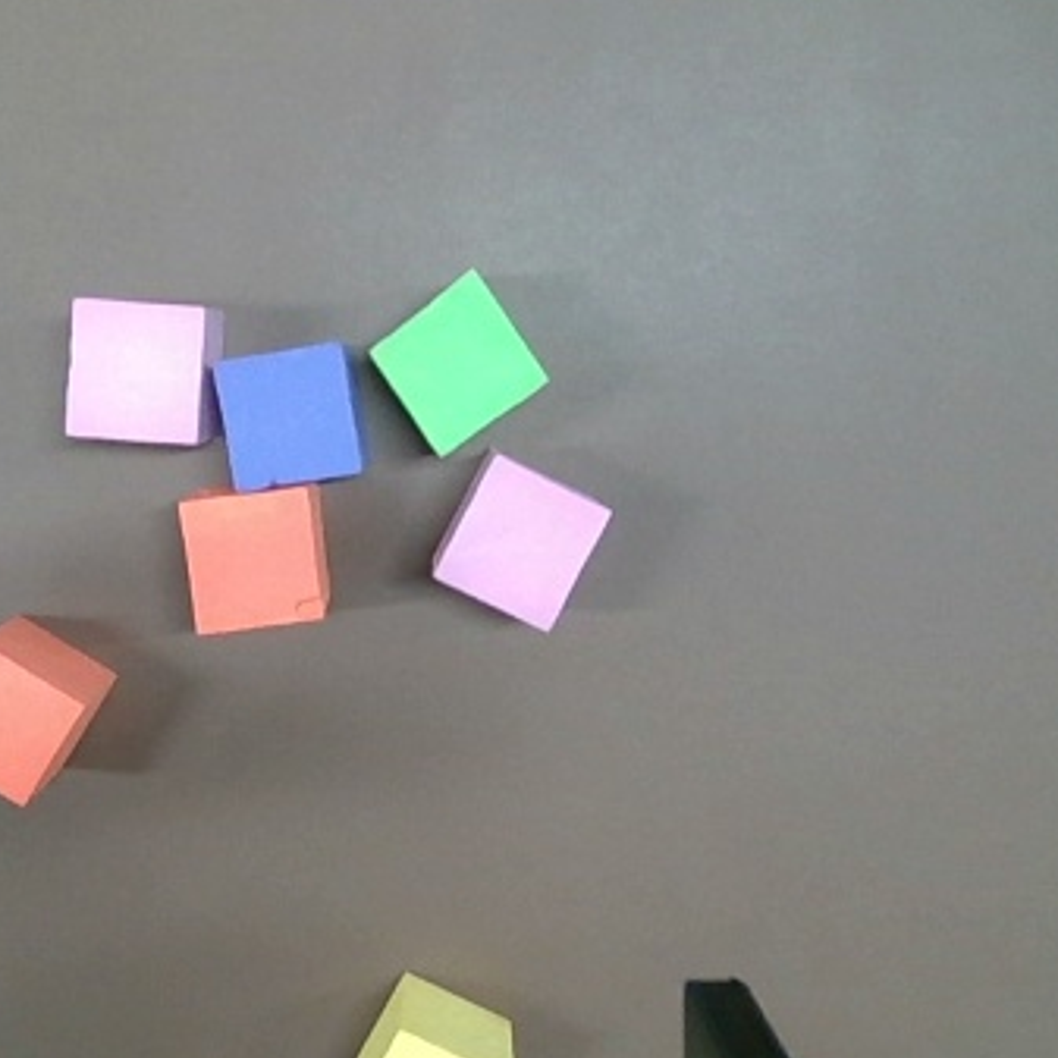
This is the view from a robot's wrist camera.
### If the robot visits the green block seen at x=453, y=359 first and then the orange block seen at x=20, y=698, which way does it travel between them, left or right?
Left

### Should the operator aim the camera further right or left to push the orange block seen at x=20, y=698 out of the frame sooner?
Right

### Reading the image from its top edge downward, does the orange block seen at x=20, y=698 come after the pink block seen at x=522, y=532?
Yes

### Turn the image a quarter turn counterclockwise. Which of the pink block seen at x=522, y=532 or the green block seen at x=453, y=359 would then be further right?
The pink block

